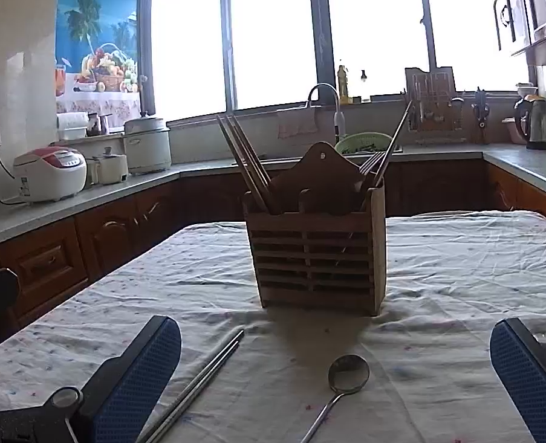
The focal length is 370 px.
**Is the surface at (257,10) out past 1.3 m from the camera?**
yes

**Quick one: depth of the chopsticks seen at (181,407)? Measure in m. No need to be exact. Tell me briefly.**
It's 0.3 m away.

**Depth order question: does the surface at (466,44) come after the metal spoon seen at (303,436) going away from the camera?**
yes

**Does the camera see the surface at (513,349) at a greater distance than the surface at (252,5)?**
no

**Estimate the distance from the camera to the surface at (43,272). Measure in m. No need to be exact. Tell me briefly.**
About 1.1 m from the camera.

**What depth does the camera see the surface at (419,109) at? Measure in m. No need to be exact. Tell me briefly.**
It's roughly 1.7 m from the lens.

